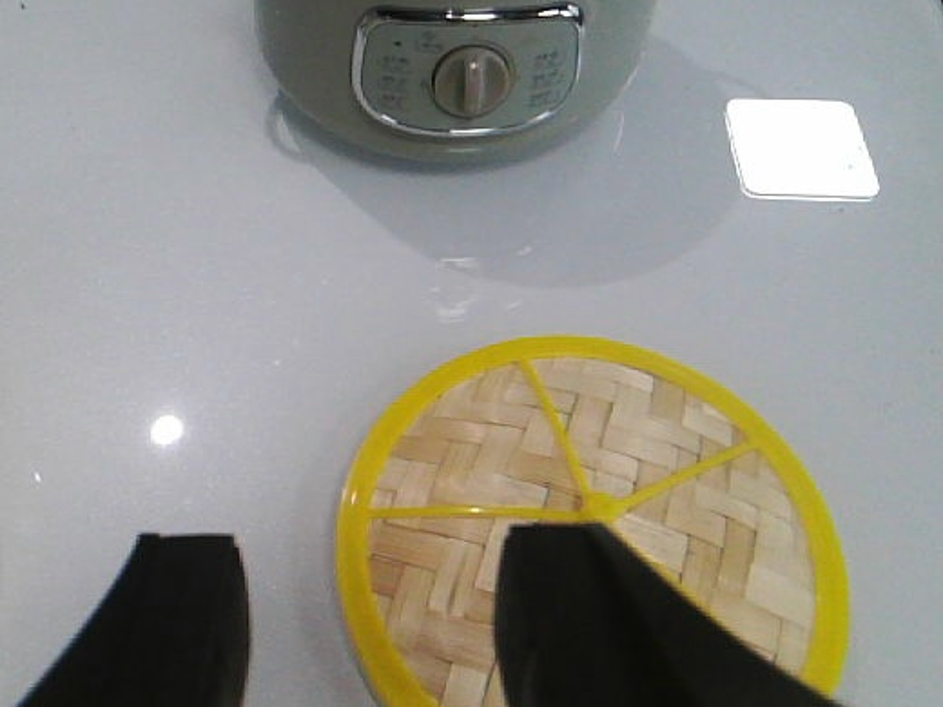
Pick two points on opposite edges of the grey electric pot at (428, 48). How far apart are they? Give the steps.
Physical size ~ 22.1 cm
Edges: (263, 49), (641, 49)
Size in the image = 641 - 263 = 378 px
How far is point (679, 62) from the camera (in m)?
0.610
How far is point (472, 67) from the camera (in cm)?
46.0
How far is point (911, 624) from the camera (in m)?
0.394
